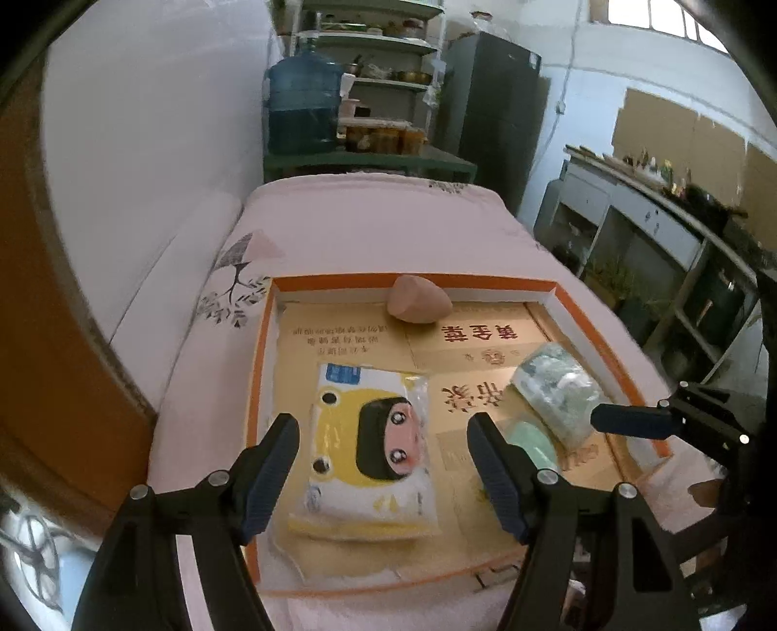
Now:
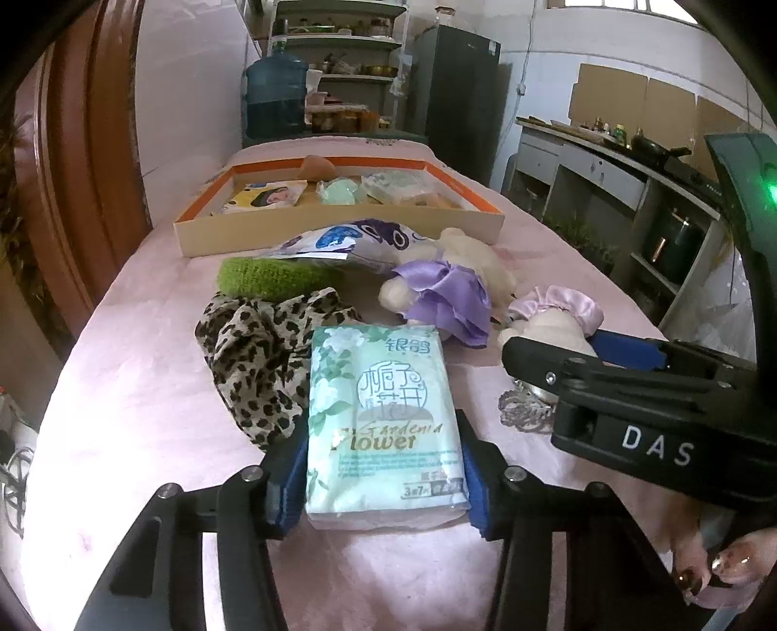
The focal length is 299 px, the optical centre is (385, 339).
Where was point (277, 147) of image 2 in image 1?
[314, 186]
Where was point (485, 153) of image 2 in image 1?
[518, 172]
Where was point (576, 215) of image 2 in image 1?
[619, 258]
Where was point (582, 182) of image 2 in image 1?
[630, 225]
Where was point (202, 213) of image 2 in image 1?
hidden
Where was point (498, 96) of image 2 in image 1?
[536, 112]
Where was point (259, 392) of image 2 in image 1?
out of view
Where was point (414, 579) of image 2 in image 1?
out of view
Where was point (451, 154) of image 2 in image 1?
[484, 173]
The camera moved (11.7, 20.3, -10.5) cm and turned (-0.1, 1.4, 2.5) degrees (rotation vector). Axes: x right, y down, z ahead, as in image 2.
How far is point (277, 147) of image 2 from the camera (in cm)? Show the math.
Same point in image 1: (314, 186)
Lens distortion: too large to triangulate
Depth ≈ 61.8 cm
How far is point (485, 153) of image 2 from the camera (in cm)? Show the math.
Same point in image 1: (518, 172)
Lens distortion: too large to triangulate
Depth ≈ 213.5 cm
